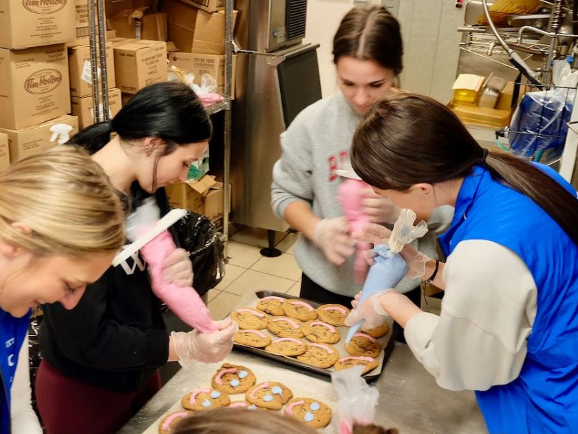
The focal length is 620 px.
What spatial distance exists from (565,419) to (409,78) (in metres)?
4.06

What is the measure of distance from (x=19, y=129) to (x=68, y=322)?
1.51 metres

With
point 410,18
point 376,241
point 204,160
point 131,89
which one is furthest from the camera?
point 410,18

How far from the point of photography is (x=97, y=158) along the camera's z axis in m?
1.51

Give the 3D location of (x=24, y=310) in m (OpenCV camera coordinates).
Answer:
(-0.49, 0.17, 1.13)

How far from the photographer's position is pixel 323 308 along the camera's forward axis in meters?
2.07

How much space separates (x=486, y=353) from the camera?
126 cm

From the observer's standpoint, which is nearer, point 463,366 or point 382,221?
point 463,366

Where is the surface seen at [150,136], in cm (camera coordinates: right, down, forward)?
(-34, -20, 151)

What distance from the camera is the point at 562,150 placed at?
292 cm

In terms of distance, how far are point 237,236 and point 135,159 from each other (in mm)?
3262

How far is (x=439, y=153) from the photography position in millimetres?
1317

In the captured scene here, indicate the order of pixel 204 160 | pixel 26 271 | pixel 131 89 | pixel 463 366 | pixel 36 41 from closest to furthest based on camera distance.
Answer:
1. pixel 26 271
2. pixel 463 366
3. pixel 36 41
4. pixel 131 89
5. pixel 204 160

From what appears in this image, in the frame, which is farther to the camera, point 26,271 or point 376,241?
point 376,241

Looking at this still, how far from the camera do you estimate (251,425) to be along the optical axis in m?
0.82

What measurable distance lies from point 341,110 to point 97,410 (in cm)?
111

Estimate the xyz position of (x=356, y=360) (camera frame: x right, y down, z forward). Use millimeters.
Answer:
(191, 411, 1801)

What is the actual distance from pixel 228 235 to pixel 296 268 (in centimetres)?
72

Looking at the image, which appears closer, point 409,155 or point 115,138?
point 409,155

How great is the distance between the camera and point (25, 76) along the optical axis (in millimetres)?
2611

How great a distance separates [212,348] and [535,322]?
784 mm

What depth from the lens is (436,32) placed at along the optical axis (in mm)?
4851

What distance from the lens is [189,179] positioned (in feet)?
12.9
